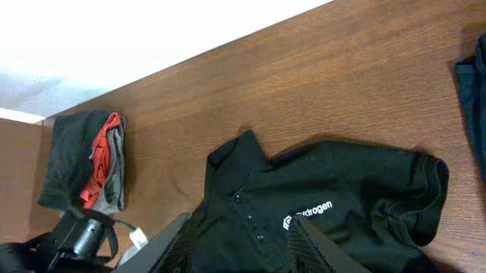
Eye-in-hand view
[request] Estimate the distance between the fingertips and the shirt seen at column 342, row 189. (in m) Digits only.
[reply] 0.321
